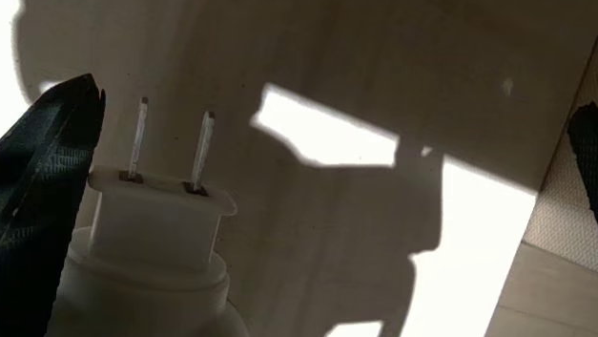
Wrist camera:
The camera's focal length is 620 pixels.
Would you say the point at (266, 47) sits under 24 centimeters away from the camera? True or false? true
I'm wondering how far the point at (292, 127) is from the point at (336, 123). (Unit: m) It's about 0.015 meters.
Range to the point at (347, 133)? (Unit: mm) Close to 201 millimeters.
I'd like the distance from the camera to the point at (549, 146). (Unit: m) Its depth is about 0.221 meters.
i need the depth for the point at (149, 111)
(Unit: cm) The depth is 18.4 centimeters.
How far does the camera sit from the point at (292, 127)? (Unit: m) I'd say 0.197 meters.
